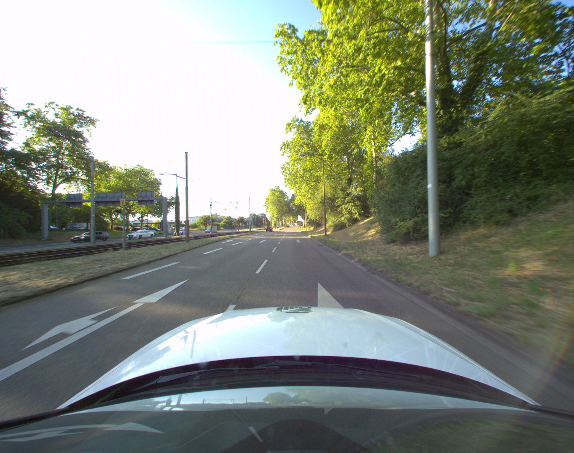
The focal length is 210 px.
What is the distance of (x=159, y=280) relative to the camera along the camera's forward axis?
6.49 m

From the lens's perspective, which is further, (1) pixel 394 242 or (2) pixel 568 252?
(1) pixel 394 242

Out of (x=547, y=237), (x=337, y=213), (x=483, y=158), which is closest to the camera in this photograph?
(x=547, y=237)

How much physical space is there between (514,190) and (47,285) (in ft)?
49.1

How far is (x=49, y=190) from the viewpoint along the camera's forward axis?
118 ft

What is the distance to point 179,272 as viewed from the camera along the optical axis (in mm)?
7649

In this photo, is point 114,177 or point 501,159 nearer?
point 501,159

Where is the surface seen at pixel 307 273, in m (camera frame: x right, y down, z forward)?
(0.56, 1.58, 7.07)

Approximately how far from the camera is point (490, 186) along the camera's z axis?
8.49m

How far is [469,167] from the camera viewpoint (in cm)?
903

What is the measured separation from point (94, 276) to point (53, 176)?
131 ft

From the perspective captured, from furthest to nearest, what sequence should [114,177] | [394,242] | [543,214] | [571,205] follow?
[114,177] → [394,242] → [543,214] → [571,205]

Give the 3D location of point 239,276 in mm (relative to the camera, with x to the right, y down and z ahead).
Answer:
(-1642, 1630, 6907)

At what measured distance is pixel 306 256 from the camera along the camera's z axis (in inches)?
442

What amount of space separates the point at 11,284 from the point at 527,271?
12.4 metres

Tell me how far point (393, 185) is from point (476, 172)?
13.5 feet

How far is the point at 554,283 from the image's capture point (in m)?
3.93

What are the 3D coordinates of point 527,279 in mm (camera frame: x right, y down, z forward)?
(4698, 1057, 4264)

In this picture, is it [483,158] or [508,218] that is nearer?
[508,218]

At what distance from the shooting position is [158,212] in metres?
63.9

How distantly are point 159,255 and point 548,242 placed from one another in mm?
14516

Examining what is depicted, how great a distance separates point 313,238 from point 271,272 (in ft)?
61.3

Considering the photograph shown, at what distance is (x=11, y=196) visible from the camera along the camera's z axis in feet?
102
